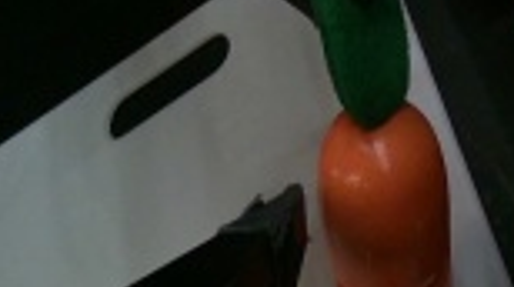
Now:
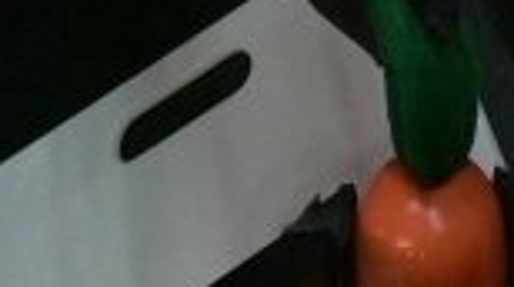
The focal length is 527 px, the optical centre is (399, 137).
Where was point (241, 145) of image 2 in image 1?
[220, 120]
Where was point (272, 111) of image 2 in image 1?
[247, 89]
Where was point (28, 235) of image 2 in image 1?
[28, 208]
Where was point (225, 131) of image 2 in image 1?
[205, 108]
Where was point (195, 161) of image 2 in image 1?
[178, 136]
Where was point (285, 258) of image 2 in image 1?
on the gripper
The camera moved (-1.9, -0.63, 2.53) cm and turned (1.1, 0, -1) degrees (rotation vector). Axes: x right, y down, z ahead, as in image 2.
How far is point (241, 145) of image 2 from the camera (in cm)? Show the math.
Same point in image 1: (220, 120)
Lens distortion: small
With the camera's turn undone = (220, 120) rotated by (-1.1, 0, 1) degrees = (220, 127)
Parallax in x = 220 − 241 = -21 px
Pixels from centre = 220 − 399 = -179 px
Depth = (focal length × move right − pixels from centre × move ahead) / parallax = (527 × (-1.9) − (-179) × 2.53) / (-21) = (-1001.3 − (-452.87)) / (-21) = -548.43 / (-21) = 26.1 cm
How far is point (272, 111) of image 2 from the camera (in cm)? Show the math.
Same point in image 1: (247, 89)
Lens distortion: small, but non-square pixels can throw off triangulation
Depth by eye ≈ 25.7 cm
